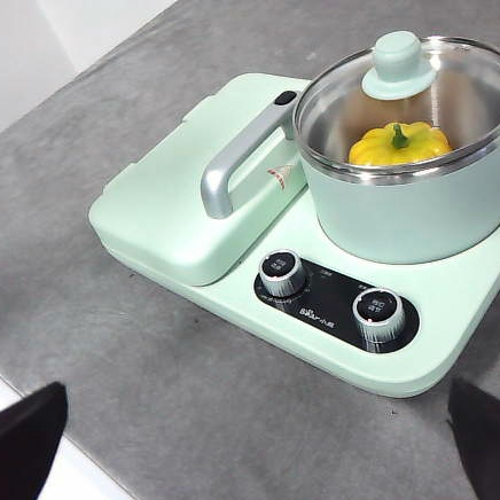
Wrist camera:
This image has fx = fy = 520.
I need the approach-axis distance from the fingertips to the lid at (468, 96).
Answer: 29.8 cm along the approach axis.
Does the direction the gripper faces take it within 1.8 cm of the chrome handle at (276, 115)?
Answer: no
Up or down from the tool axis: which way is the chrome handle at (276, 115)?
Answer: You'd move up.
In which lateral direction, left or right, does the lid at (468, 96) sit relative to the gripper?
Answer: It's right for the lid at (468, 96).
